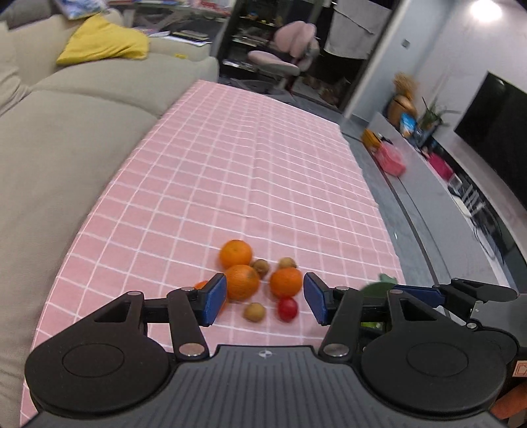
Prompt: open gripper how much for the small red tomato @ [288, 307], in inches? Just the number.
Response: 1.0

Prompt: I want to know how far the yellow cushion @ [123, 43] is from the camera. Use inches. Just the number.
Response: 28.8

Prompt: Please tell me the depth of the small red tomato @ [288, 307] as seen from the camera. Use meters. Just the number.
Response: 0.290

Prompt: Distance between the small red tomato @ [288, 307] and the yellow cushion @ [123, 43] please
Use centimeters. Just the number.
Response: 117.1

